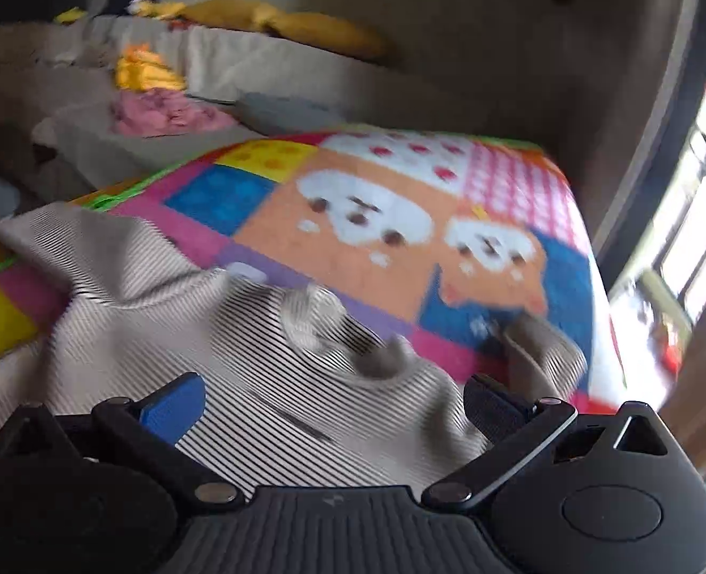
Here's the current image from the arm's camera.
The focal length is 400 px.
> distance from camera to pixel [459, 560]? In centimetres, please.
about 4.3 cm
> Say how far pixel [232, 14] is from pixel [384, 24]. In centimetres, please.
about 58.3 cm
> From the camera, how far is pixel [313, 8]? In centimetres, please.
about 129.4 cm
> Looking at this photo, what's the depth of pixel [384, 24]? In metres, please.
about 1.233 m
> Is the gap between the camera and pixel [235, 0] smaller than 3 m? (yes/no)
yes
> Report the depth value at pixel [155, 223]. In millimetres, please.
about 370 mm
